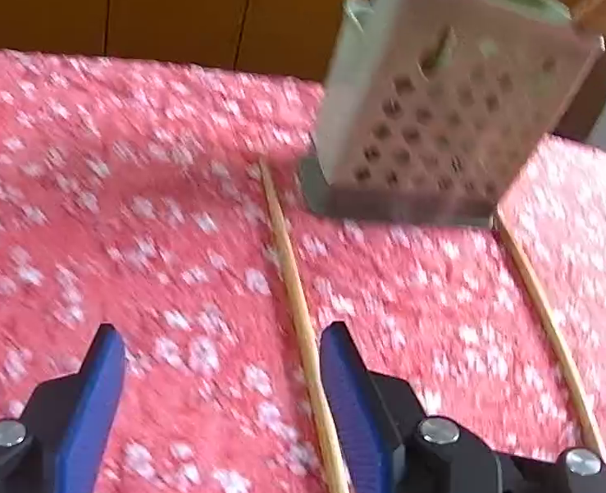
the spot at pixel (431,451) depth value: 75 mm
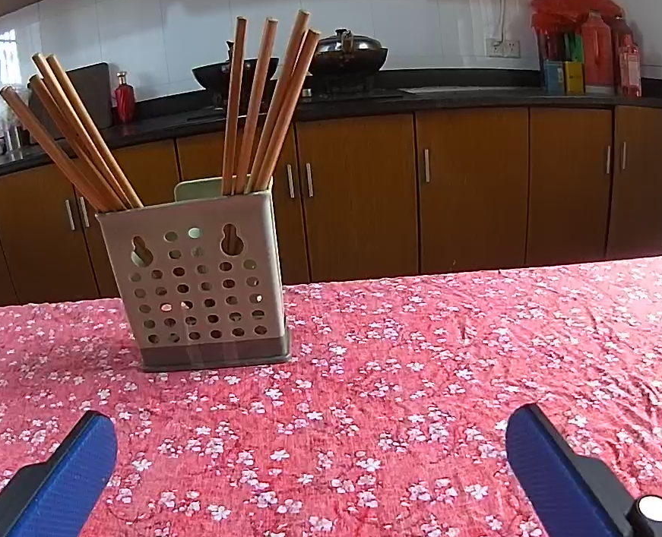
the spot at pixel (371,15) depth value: 1809 mm
